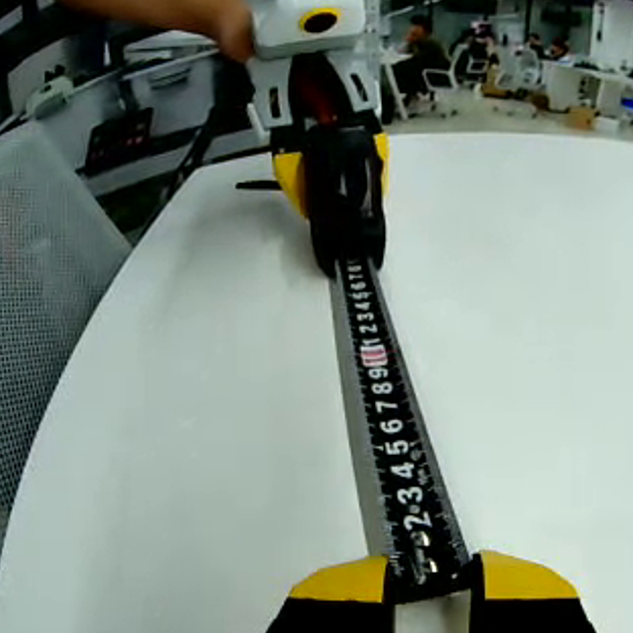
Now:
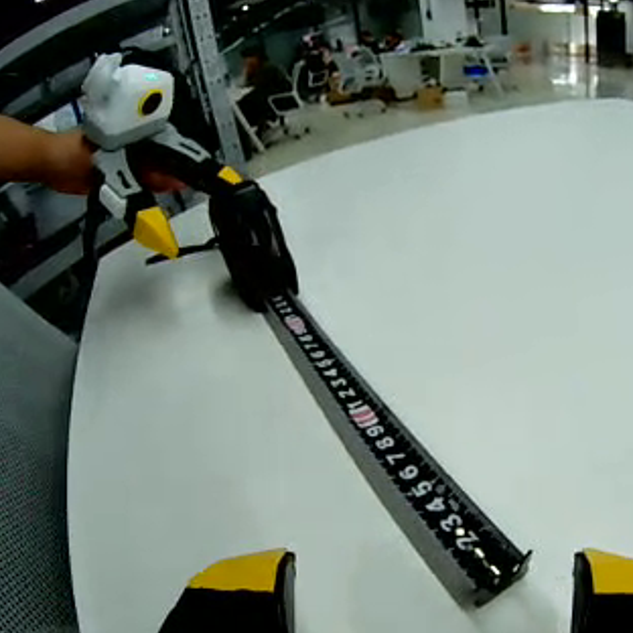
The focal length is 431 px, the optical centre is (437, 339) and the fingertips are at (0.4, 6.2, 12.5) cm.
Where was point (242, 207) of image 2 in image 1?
[340, 148]
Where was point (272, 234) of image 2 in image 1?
[369, 189]
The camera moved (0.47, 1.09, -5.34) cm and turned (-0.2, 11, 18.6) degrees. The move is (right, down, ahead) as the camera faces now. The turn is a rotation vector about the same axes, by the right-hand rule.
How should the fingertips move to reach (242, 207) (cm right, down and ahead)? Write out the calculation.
Same point in image 1: (340, 148)
Lens distortion: too large to triangulate
Depth ≈ 28.4 cm
Right of the camera ≈ -14.3 cm
Down from the camera ≈ -9.7 cm
Offset = (right, down, depth) − fingertips = (-14.3, -9.7, 28.4) − (0.4, 6.2, 12.5) = (-14.7, -15.9, 15.9) cm
Would the fingertips close on that exact spot? no
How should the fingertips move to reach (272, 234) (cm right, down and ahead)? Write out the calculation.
Same point in image 1: (369, 189)
Lens distortion: too large to triangulate
Depth ≈ 28.9 cm
Right of the camera ≈ -11.9 cm
Down from the camera ≈ -7.6 cm
Offset = (right, down, depth) − fingertips = (-11.9, -7.6, 28.9) − (0.4, 6.2, 12.5) = (-12.3, -13.8, 16.4) cm
Would the fingertips close on that exact spot? no
